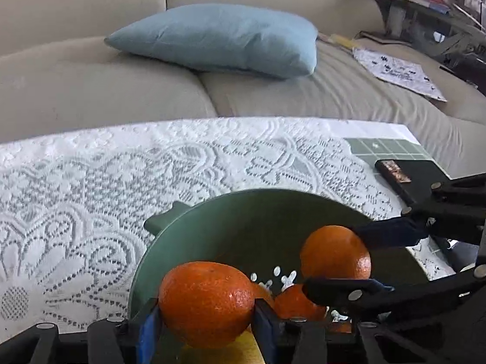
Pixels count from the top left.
<question>Which one would leave more free room on a small plate if set down on it, the blue cushion at <204, 37> or the large orange at <207, 300>? Return JSON.</question>
<answer>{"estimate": "the large orange"}</answer>
<question>Placing ten identical items end to end, which would make the longer row: ten of the blue cushion at <204, 37> or the large orange at <207, 300>? Return JSON.</question>
<answer>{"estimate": "the blue cushion"}</answer>
